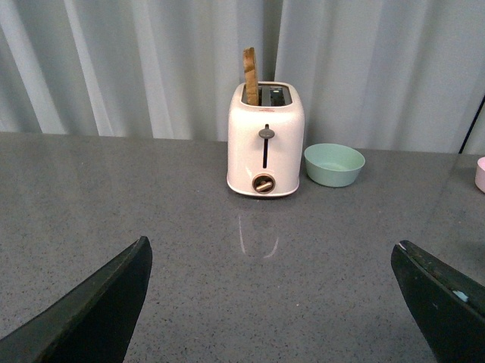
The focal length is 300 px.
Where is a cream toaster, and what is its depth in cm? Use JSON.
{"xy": [265, 132], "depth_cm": 45.4}
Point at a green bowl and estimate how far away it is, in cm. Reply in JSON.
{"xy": [337, 173], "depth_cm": 56.3}
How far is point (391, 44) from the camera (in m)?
0.63
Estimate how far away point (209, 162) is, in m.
0.68
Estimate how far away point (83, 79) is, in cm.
72.0
